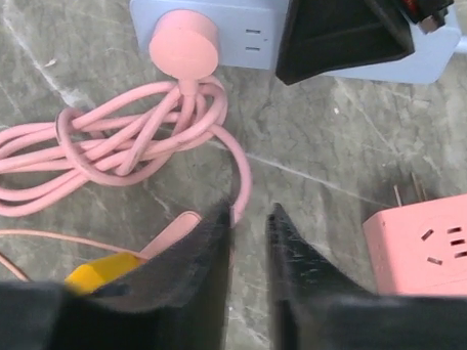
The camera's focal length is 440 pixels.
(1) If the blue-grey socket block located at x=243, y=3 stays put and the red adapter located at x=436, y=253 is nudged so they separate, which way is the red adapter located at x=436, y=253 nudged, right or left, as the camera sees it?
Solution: Right.
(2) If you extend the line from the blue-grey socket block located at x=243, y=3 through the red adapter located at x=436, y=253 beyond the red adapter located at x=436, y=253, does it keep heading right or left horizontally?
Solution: Right.
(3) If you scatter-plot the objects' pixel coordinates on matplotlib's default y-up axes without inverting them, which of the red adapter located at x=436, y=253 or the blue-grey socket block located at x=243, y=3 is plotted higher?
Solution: The red adapter.
